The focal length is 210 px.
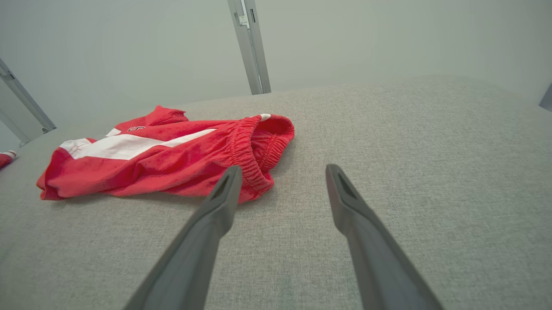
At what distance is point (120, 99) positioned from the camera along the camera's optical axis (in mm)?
828

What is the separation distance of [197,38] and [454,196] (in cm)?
75.0

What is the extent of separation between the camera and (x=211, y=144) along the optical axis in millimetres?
205

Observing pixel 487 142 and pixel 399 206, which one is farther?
pixel 487 142

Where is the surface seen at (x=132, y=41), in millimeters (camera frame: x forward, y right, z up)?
(691, -478, 375)

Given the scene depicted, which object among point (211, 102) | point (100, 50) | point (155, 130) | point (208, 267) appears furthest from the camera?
point (100, 50)

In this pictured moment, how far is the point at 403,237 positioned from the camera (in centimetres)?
16.4

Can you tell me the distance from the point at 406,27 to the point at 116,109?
1.075m

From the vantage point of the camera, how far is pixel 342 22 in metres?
0.610

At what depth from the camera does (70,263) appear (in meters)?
0.194

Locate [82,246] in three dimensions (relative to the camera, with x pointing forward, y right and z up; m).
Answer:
(0.206, -0.195, -0.093)

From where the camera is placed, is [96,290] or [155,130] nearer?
[96,290]

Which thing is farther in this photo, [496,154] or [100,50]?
[100,50]

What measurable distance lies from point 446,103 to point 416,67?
1.506ft

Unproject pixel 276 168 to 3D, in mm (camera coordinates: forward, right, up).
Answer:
(240, 1, -17)

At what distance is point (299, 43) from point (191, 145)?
572 millimetres

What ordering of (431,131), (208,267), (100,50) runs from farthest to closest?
(100,50), (431,131), (208,267)

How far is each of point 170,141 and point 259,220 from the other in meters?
0.148

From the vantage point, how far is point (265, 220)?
193 millimetres

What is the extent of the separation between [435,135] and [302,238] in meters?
0.201

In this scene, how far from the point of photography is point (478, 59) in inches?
24.60

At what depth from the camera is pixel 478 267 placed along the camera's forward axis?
14.0 cm

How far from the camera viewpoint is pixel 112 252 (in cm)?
19.4
